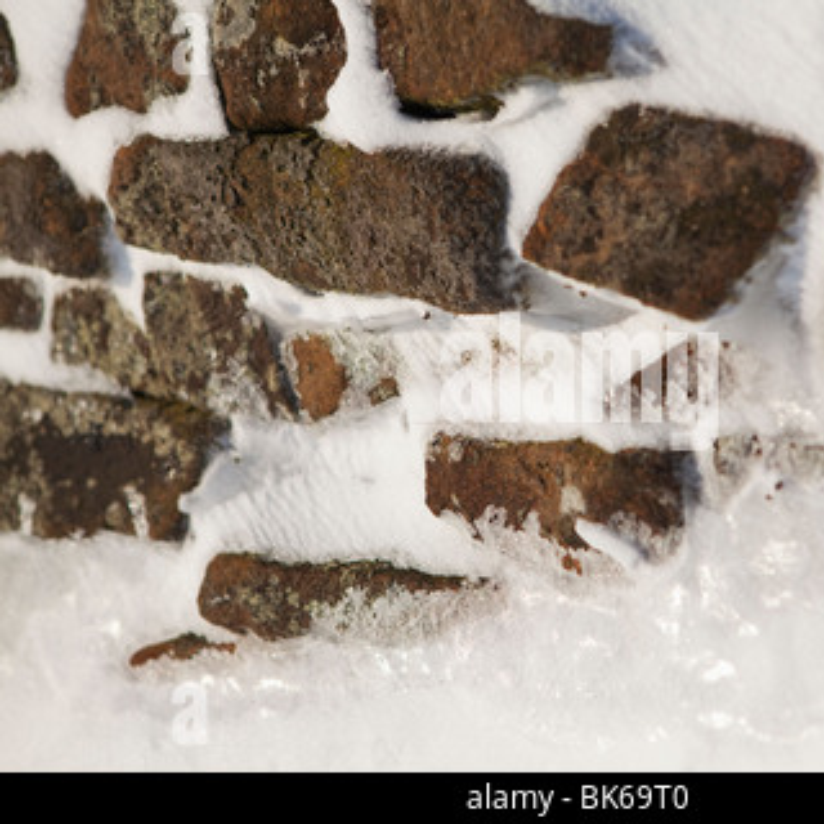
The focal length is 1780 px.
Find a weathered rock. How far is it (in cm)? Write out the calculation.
Location: (325, 212)
Endpoints: (114, 181), (505, 243)
Size in pixels = √((505 - 114)² + (243 - 181)²) = 396 px
Physical size ≈ 34.0 cm
Depth = focal length × physical size / size in pixels = 1780 × 34.0 / 396 = 152.8 cm
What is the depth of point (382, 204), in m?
1.477
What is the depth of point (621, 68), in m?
1.373
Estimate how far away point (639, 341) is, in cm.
144.0
